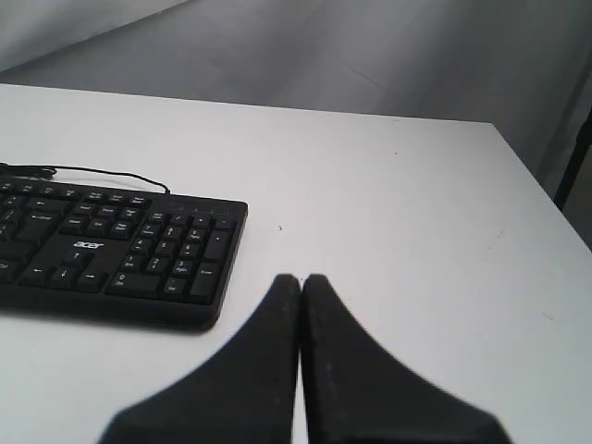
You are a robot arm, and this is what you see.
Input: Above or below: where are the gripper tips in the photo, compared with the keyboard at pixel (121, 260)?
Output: Below.
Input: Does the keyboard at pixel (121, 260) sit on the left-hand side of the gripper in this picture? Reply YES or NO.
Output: YES.
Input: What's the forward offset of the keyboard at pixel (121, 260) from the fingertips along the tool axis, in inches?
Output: 8.5
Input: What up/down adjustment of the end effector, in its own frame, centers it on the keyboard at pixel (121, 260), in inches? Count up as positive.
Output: -3.6
